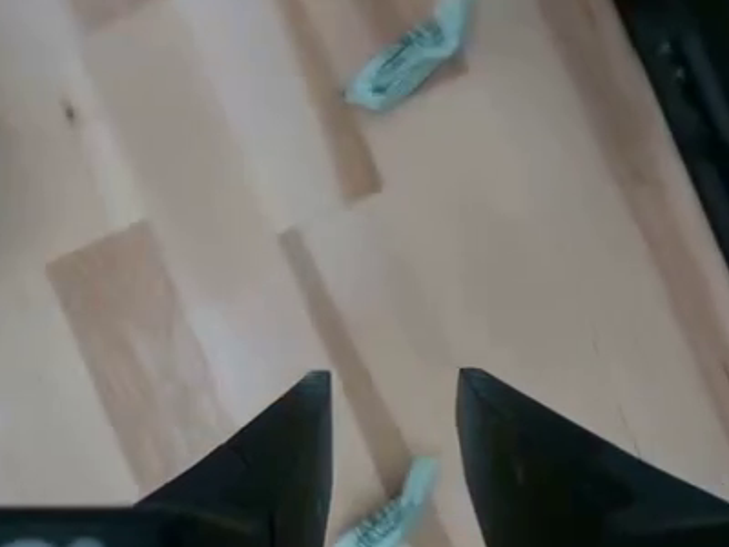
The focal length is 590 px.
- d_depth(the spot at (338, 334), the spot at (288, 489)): 15.6 cm
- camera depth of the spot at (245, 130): 22.0 cm
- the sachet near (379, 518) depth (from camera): 21.5 cm
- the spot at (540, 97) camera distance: 21.3 cm
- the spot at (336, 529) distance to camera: 21.9 cm
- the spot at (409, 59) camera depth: 20.4 cm
